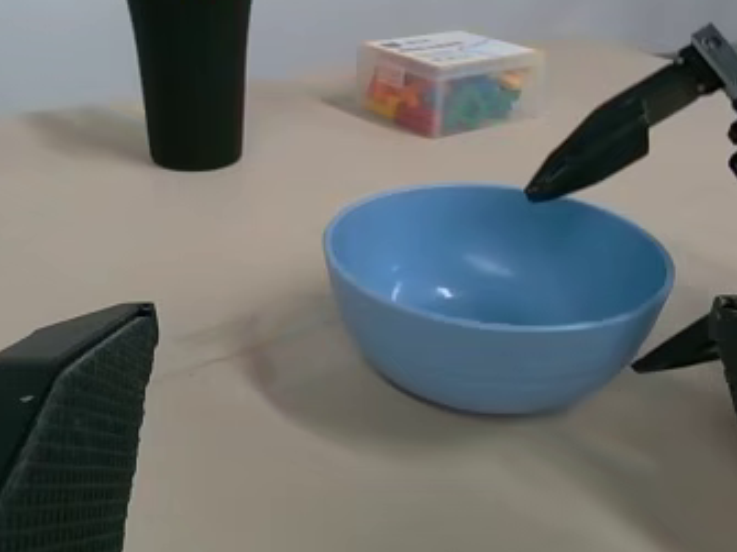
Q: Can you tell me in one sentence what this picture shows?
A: A blue bowl sits on a pale surface with black gripper parts around it, while a black tapered object and a clear box of colourful pieces stand behind.
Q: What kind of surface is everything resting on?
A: A plain beige tabletop
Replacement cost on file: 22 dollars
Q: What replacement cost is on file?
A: 22 dollars
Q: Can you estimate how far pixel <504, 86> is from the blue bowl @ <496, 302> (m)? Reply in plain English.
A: The blue bowl @ <496, 302> and pixel <504, 86> are 0.352 meters apart.
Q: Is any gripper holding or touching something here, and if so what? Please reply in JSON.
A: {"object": "blue bowl", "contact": "the black gripper on the right has its two fingers at the bowl's rim and side"}
